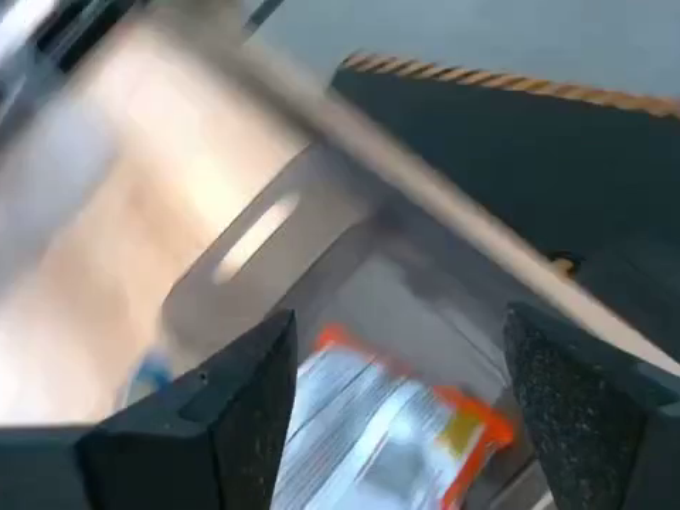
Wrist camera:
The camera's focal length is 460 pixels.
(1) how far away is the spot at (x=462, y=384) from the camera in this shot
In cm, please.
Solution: 26 cm
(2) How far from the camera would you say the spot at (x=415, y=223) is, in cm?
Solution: 29 cm
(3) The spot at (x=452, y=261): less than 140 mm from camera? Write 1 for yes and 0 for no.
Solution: 0
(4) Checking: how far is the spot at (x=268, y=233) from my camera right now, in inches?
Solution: 13 in
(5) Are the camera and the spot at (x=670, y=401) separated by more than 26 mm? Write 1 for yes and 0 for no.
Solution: 1
